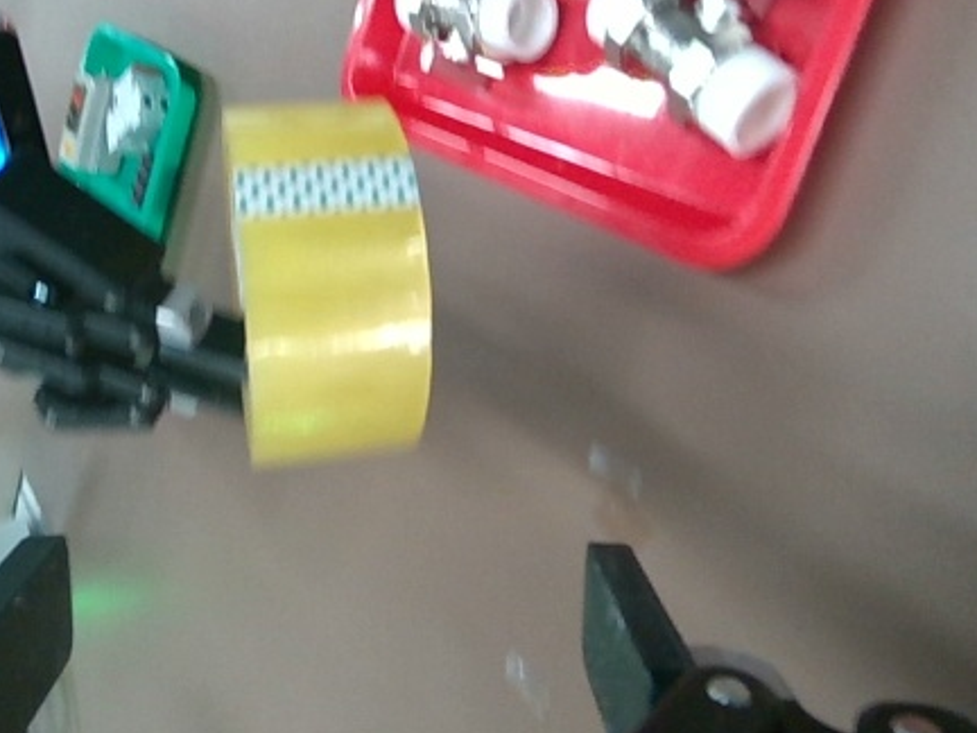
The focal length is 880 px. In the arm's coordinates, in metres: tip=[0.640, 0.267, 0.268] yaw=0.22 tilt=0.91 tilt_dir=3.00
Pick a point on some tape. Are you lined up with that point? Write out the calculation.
Tape: at (331, 249)
Where the gripper would land if it went straight down: (901, 464)
Error right in the image ~ -0.070 m
Error up in the image ~ 0.073 m
Image right, in the arm's axes = (cos(yaw), sin(yaw)) = (cos(0.22), sin(0.22)) = (0.976, 0.218)
Image up, in the arm's axes = (-sin(yaw), cos(yaw)) = (-0.218, 0.976)
Move = error right * image right + error up * image up = -0.070 * (0.976, 0.218) + 0.073 * (-0.218, 0.976) = (-0.084, 0.056) m
Target = tip + move = (0.640, 0.267) + (-0.084, 0.056) = (0.556, 0.323) m
Distance to move = sqrt((-0.084)**2 + 0.056**2) = 0.101 m
Lined up (within 0.02 m)? 0.101 >= 0.02, so no
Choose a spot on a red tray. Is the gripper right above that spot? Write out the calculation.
Red tray: at (582, 139)
Where the gripper would land if it went straight down: (901, 464)
Error right in the image ~ -0.142 m
Error up in the image ~ 0.164 m
Image right, in the arm's axes = (cos(yaw), sin(yaw)) = (cos(0.22), sin(0.22)) = (0.976, 0.218)
Image up, in the arm's axes = (-sin(yaw), cos(yaw)) = (-0.218, 0.976)
Move = error right * image right + error up * image up = -0.142 * (0.976, 0.218) + 0.164 * (-0.218, 0.976) = (-0.174, 0.129) m
Target = tip + move = (0.640, 0.267) + (-0.174, 0.129) = (0.466, 0.396) m
Distance to move = sqrt((-0.174)**2 + 0.129**2) = 0.217 m
Lined up (within 0.02 m)? 0.217 >= 0.02, so no
